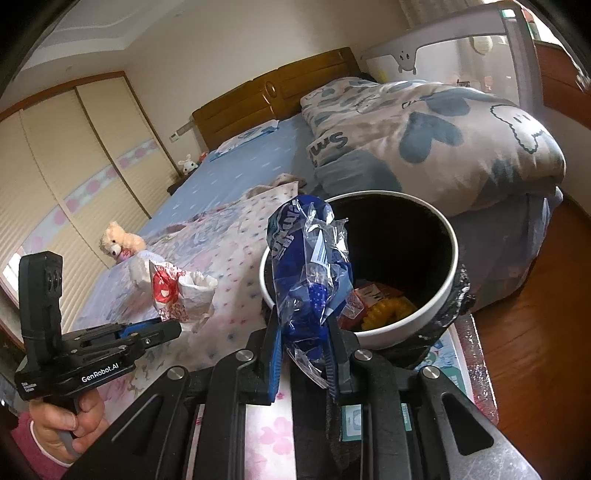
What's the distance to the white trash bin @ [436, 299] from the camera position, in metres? 0.143
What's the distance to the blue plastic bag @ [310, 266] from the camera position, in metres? 0.113
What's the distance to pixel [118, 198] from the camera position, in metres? 1.551
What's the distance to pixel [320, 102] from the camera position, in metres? 1.500
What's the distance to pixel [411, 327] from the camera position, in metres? 0.144
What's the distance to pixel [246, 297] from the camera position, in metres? 0.254
